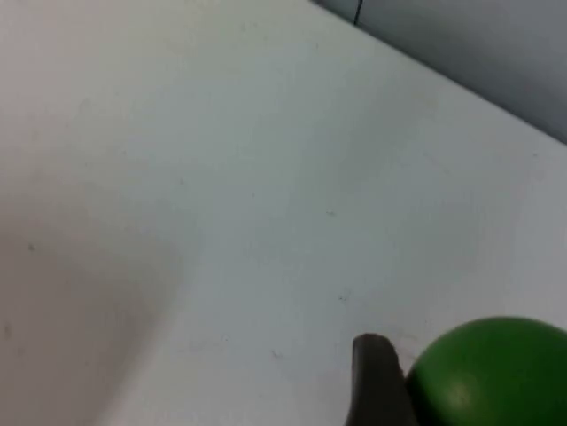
The depth of point <362, 44> is 430 mm.
Measured from the camera, the closer of the green ball near <497, 368> and point <126, 86> is the green ball near <497, 368>.
The picture puts point <43, 356> at a depth of 377 mm.
Point <255, 270> has a depth from the camera of 393 mm.
The distance between the lens and point <258, 173> is 408 mm.
Point <163, 239> is at a depth of 396 mm.
